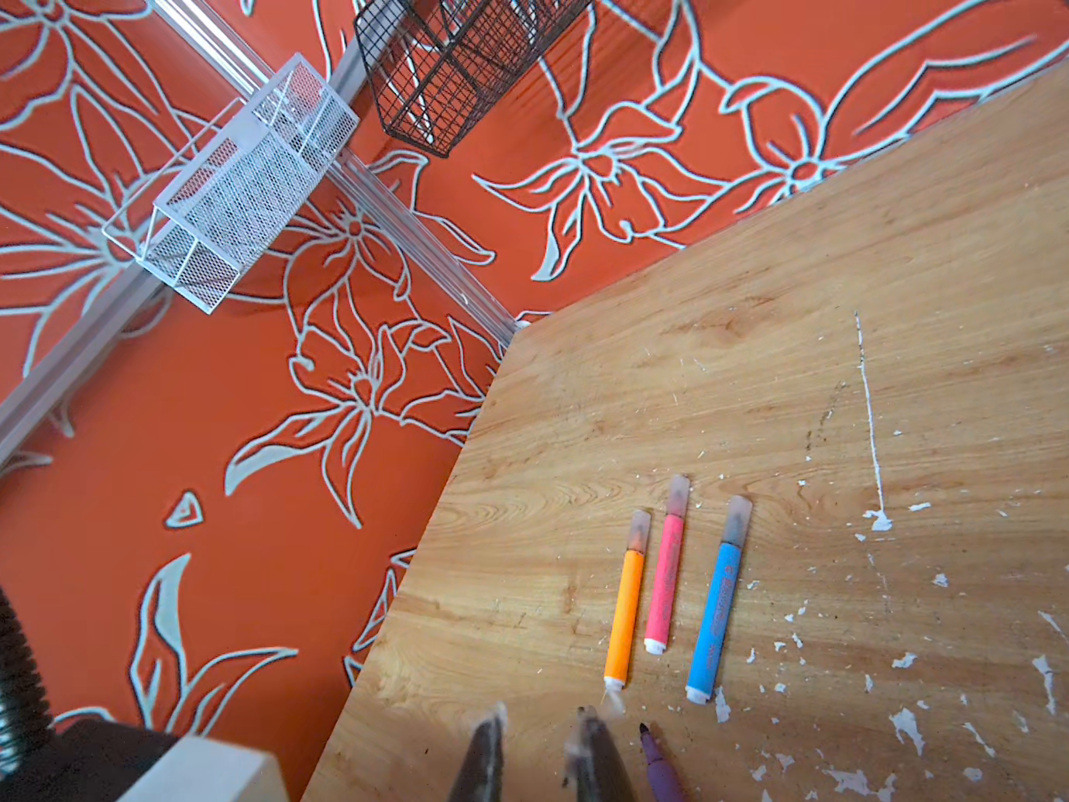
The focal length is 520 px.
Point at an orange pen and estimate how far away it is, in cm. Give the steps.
Location: (616, 666)
Edges: (613, 690), (640, 510)
Size in the image = √((640 − 613)² + (690 − 510)²) = 182 px
True size ≈ 13.5 cm
Distance from the camera = focal length × true size ÷ size in the image = 520 × 13.5 ÷ 182 = 38.6 cm
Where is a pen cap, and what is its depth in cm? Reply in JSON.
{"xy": [740, 508], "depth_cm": 37.2}
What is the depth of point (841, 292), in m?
0.428
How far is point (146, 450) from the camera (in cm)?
57.5
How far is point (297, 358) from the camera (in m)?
0.695
